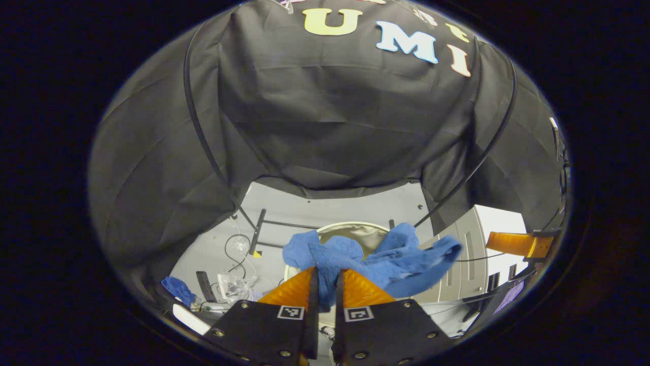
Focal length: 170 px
farther from camera (the surface at (341,81) vs the surface at (218,254)): The surface at (218,254)
measured depth of the surface at (290,177): 1037 millimetres
closer to viewer the surface at (442,203) vs the surface at (337,186): The surface at (442,203)
depth to the surface at (364,159): 966 millimetres
the surface at (386,81) distance from lens: 593 millimetres
the surface at (364,159) to the surface at (290,177) dist: 487 millimetres
range the surface at (218,254) to the surface at (442,203): 1212 millimetres
